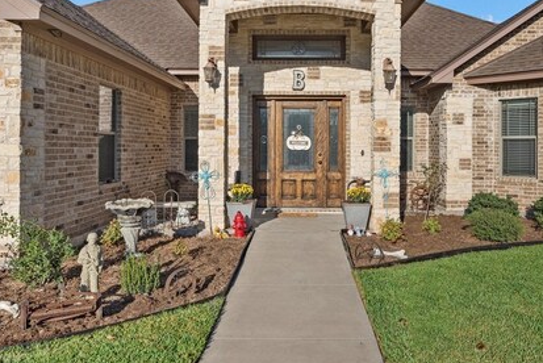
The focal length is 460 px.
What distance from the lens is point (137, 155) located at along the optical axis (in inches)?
431

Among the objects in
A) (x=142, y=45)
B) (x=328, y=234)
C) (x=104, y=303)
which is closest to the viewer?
(x=104, y=303)

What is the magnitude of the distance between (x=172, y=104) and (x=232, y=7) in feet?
15.9

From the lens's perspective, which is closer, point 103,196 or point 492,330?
point 492,330

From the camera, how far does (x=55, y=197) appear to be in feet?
25.3

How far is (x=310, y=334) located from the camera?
476cm

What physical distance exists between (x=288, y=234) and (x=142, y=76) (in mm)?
5252

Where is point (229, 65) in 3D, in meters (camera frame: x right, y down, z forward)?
(-1.01, -2.84, 11.14)

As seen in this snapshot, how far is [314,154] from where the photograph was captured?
36.7 ft

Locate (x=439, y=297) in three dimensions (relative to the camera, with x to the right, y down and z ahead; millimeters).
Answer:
(2017, 1382, 5524)

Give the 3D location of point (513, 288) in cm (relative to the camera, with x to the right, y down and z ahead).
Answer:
(306, 135, 576)

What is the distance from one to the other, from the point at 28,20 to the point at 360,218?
6391mm

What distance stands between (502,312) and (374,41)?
222 inches

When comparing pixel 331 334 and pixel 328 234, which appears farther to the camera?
pixel 328 234

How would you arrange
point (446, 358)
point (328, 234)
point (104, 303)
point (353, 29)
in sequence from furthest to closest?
point (353, 29) → point (328, 234) → point (104, 303) → point (446, 358)

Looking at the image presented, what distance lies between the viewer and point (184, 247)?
7526mm

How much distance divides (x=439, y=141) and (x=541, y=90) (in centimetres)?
254

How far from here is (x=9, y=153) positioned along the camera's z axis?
6.82 m

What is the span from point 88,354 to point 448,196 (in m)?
8.98

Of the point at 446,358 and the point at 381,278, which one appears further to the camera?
the point at 381,278

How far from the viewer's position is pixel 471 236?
8722mm

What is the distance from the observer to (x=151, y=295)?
5.77 meters

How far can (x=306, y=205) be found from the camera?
11243mm
